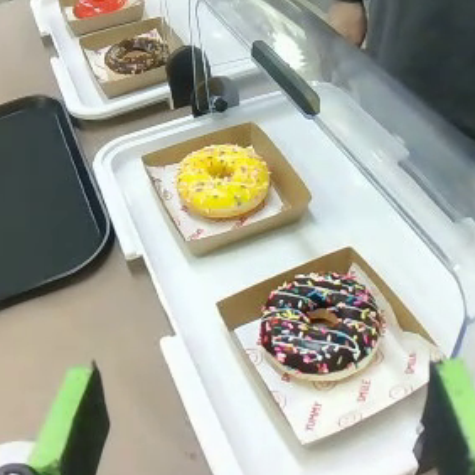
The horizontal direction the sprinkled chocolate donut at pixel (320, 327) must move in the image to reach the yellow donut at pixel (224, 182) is left.
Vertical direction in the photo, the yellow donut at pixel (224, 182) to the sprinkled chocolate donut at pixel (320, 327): down.
